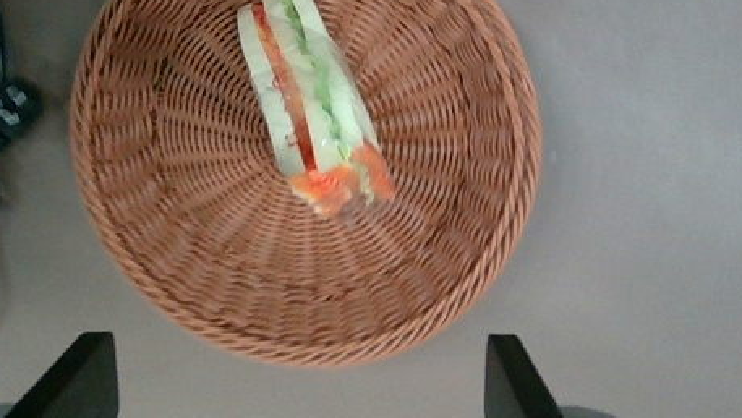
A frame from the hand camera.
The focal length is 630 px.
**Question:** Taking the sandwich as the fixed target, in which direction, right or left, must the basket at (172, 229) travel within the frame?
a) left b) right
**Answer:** b

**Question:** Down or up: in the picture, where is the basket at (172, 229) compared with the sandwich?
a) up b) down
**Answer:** b

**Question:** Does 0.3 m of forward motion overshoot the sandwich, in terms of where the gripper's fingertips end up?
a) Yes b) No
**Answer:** a

